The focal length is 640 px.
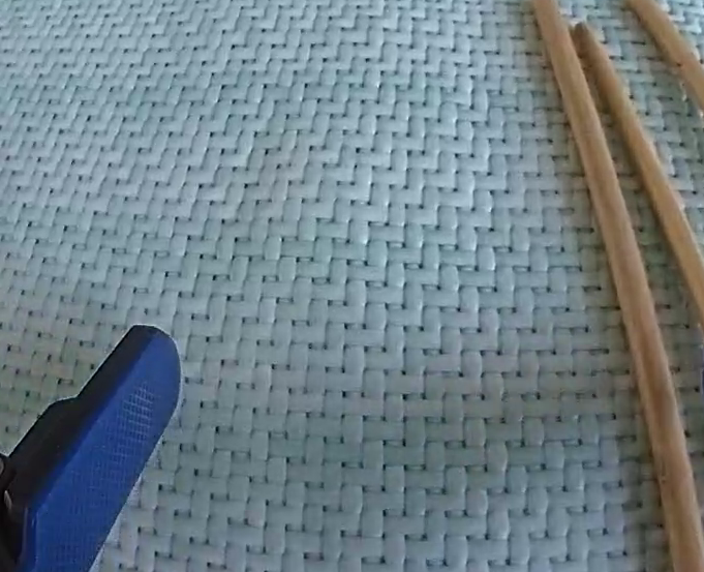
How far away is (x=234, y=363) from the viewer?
5.32 inches

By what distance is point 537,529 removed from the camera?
11.6 centimetres

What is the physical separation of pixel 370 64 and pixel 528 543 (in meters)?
0.12

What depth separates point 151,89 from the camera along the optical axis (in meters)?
0.17

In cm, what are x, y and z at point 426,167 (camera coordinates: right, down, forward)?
(1.7, -2.8, 14.8)

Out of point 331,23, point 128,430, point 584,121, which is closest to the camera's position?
point 128,430

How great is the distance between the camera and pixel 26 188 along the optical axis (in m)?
0.16

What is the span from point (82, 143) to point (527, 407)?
12.9cm

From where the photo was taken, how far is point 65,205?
0.503 feet

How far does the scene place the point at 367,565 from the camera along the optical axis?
117 millimetres

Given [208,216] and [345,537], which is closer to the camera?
[345,537]

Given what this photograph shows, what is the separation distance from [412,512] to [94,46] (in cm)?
15.4

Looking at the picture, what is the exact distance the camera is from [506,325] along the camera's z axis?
132 mm

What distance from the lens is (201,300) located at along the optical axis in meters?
0.14

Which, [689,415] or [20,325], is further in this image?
[20,325]

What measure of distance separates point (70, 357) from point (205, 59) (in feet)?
0.29

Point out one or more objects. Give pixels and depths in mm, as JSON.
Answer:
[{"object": "woven mat", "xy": [258, 48], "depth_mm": 166}, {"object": "chopsticks", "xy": [639, 315], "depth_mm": 125}]

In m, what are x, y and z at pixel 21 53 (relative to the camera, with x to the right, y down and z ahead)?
(-0.109, -0.068, 0.176)
